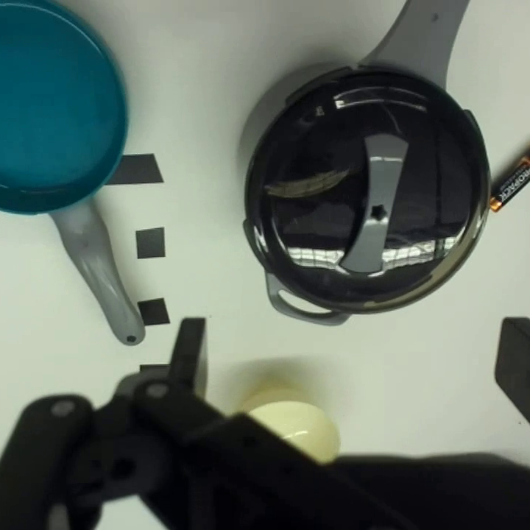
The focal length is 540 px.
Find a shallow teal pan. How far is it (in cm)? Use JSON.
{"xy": [12, 90], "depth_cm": 29.4}
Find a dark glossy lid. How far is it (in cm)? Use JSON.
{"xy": [369, 177], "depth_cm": 23.3}
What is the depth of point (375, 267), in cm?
25.4
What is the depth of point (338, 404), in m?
0.412
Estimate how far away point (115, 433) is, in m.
0.111
